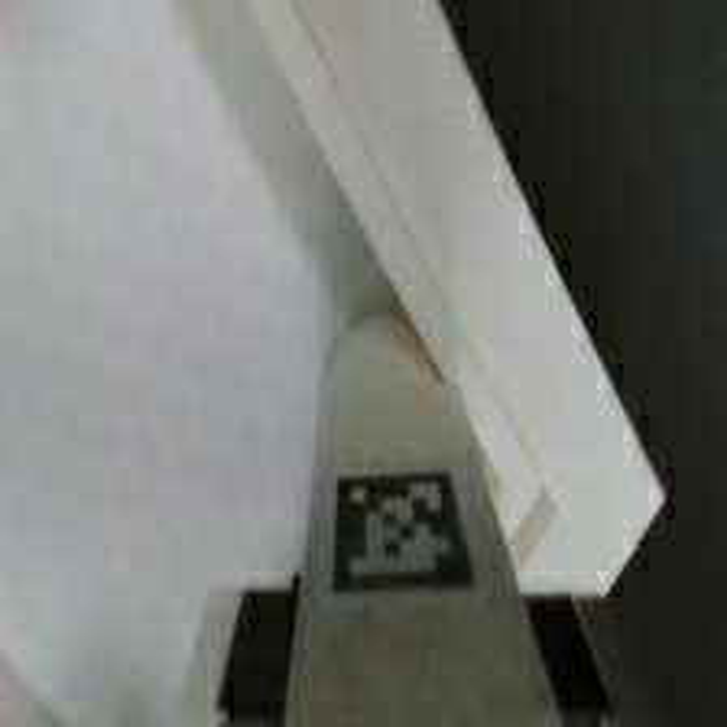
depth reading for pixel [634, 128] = 14 cm
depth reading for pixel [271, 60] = 12 cm
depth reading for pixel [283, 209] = 13 cm
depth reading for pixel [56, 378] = 13 cm
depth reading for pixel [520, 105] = 13 cm
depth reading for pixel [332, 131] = 10 cm
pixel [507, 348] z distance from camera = 11 cm
